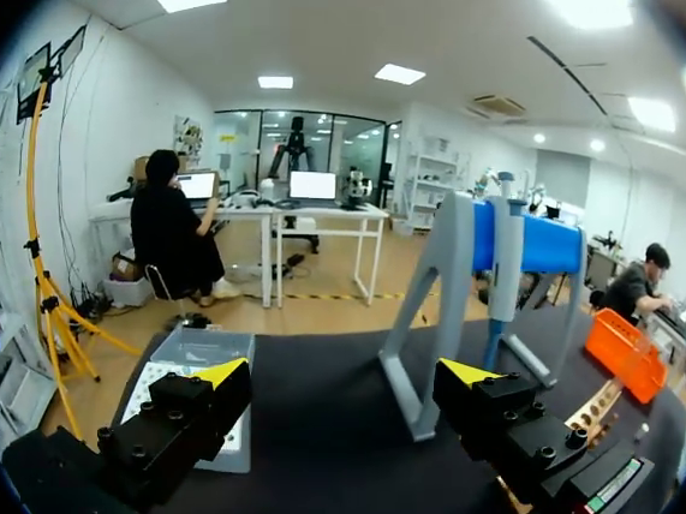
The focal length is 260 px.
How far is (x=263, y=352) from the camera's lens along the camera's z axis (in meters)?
0.37

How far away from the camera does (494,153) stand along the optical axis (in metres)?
4.54

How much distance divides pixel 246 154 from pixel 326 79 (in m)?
2.48

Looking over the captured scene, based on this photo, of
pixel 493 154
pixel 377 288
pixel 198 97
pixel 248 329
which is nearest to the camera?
pixel 248 329

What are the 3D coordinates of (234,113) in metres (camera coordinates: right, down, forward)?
(-2.408, -3.267, 4.722)

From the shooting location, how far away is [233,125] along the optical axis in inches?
189.59

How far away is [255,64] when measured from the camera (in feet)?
9.37

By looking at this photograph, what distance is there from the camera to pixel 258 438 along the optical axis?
0.733 ft

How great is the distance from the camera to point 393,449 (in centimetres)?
22.8

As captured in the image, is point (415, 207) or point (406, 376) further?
point (415, 207)

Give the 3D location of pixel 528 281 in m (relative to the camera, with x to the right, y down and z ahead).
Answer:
(1.879, 0.225, 2.092)

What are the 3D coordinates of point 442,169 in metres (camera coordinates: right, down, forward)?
(1.940, -1.717, 4.524)

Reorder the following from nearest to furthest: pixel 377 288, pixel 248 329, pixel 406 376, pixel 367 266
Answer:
pixel 406 376, pixel 248 329, pixel 377 288, pixel 367 266

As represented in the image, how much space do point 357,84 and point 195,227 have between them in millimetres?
3996

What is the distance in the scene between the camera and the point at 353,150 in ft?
18.27

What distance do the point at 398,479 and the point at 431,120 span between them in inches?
204.62

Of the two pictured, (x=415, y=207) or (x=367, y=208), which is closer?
(x=367, y=208)

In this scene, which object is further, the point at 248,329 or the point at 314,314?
the point at 314,314

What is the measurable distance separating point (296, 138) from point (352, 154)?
3.11 metres

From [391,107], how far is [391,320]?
494.0 centimetres

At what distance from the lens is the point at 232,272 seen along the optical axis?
2335 millimetres

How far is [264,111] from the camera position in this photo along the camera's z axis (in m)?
4.85

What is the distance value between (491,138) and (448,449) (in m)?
5.93
